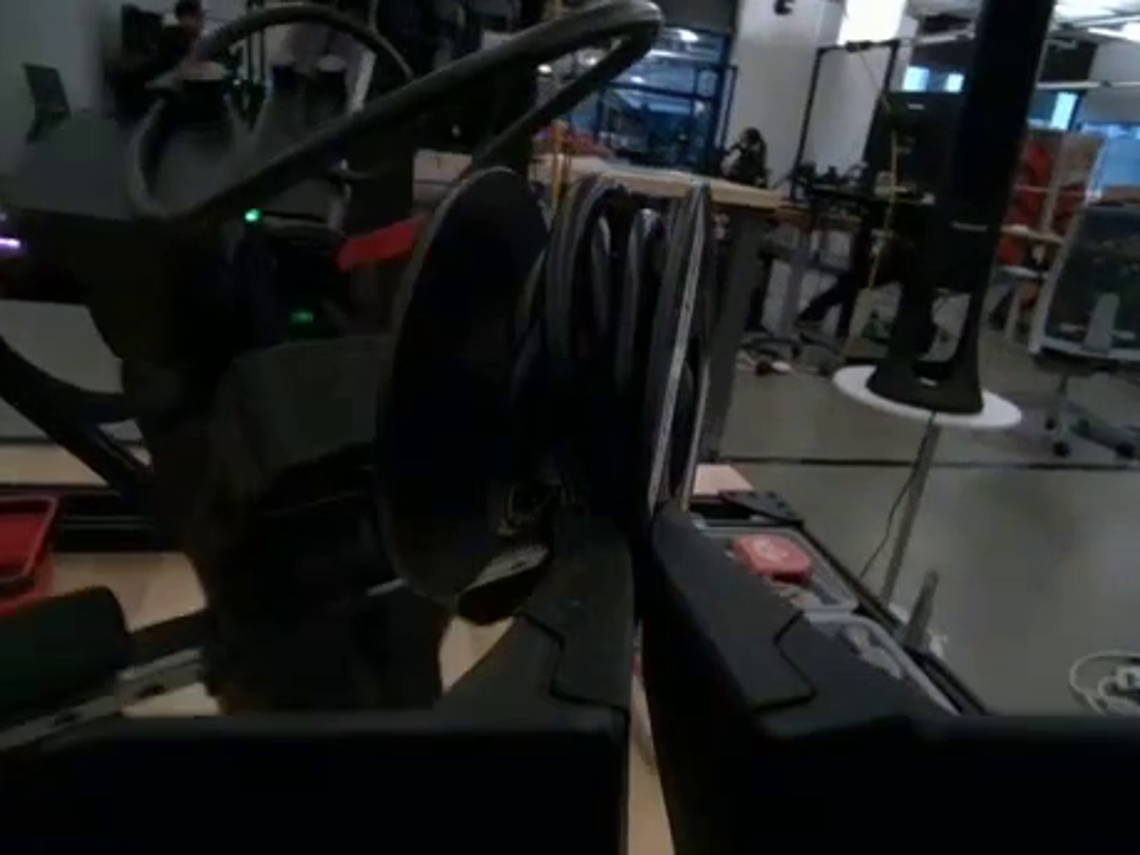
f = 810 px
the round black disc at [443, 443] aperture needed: 19 millimeters.
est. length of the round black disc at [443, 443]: 67 millimeters.
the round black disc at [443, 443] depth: 127 millimeters.
